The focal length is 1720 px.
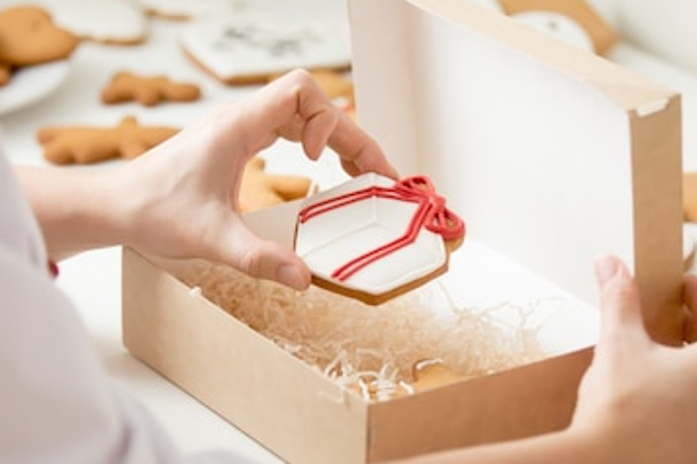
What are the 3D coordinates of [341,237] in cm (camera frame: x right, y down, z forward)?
(0, 0, 123)

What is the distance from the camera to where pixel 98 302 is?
4.22ft

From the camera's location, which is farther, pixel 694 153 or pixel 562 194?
pixel 694 153

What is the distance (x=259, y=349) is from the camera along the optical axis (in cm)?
106

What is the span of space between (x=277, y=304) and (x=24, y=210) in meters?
0.38

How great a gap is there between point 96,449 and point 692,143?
855 mm

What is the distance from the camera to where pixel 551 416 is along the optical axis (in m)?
1.04

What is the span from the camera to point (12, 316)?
77cm

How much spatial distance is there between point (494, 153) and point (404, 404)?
0.34 m

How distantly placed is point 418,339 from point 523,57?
0.67 ft

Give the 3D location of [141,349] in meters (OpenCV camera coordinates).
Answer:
(-0.14, 0.08, 1.19)

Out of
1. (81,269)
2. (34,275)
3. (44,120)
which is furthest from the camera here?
(44,120)

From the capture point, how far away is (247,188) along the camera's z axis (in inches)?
54.7

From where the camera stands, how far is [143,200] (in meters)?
1.20

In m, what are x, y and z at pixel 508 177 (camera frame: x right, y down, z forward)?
(0.12, -0.04, 1.26)

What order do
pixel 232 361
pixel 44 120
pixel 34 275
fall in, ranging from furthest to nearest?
pixel 44 120 > pixel 232 361 > pixel 34 275

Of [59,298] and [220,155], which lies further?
[220,155]

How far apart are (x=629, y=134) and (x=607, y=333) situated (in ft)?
0.38

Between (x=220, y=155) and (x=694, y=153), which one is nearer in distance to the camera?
(x=220, y=155)

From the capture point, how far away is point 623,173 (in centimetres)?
110

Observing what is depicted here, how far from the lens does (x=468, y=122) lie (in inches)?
50.4

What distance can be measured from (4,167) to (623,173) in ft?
1.43

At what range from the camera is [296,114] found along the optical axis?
4.08 feet
